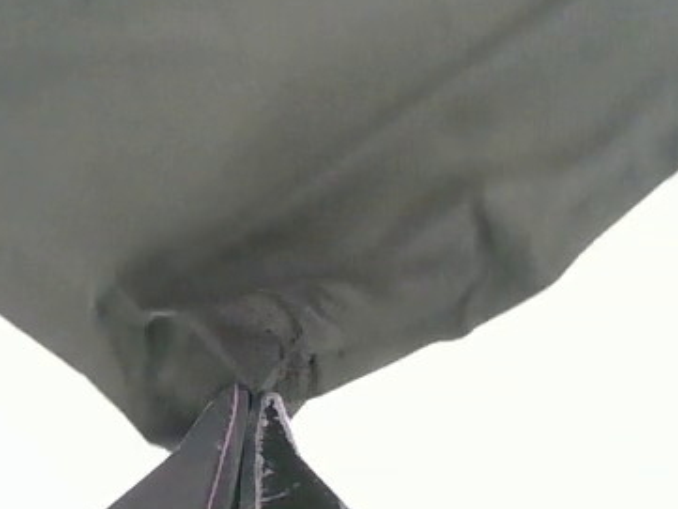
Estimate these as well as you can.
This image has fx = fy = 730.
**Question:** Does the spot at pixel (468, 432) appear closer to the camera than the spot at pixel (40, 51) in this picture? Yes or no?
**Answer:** No

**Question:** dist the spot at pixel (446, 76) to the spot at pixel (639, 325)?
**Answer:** 90 mm

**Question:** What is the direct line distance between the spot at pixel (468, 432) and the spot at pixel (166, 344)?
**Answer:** 94 mm

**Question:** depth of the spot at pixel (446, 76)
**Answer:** 189 mm

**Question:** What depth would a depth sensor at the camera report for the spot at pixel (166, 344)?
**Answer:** 198 mm

